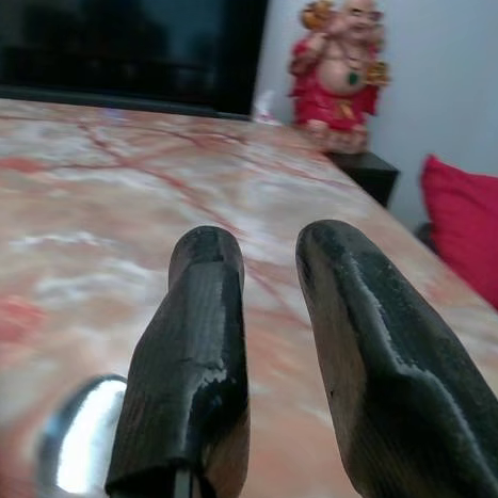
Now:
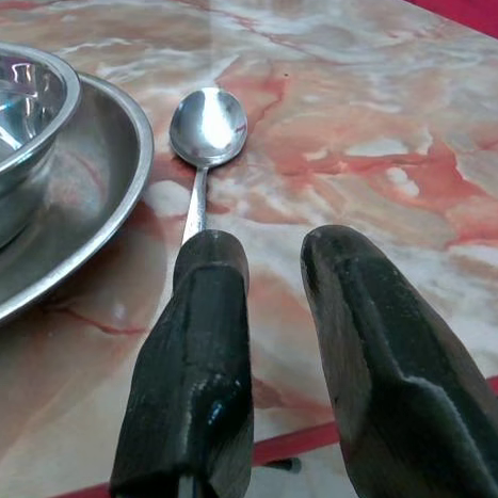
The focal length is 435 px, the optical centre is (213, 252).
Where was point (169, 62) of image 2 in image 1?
[120, 284]
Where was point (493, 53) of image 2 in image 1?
[495, 347]
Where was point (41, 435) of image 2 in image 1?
out of view
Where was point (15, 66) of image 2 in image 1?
out of view
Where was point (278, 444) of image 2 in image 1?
out of view
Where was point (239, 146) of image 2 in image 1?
hidden
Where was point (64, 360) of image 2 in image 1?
out of view
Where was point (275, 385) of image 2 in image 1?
out of view
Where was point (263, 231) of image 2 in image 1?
out of view
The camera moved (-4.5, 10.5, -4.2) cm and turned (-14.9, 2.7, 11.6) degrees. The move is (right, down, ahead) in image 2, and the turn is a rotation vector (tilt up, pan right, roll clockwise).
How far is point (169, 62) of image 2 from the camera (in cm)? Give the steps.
Match in image 1: (120, 284)
Lens distortion: small
With the camera's turn undone = (120, 284) rotated by (14.9, -2.7, -11.6) degrees = (94, 191)
Disparity in y = 191 - 62 = 129 px
Pixels from centre = 191 - 252 = -61 px
Depth = (focal length * move down - pixels from centre * move ahead) / disparity = (435 * 10.5 - (-61) * (-4.2)) / 129 = (4567.5 - 256.2) / 129 = 4311.3 / 129 = 33.4 cm
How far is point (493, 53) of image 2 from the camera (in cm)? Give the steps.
Match in image 1: (495, 347)
Lens distortion: small
With the camera's turn undone = (495, 347) rotated by (14.9, -2.7, -11.6) degrees = (467, 178)
Disparity in y = 178 - 53 = 125 px
Pixels from centre = 178 - 252 = -74 px
Depth = (focal length * move down - pixels from centre * move ahead) / disparity = (435 * 10.5 - (-74) * (-4.2)) / 125 = (4567.5 - 310.8) / 125 = 4256.7 / 125 = 34.1 cm
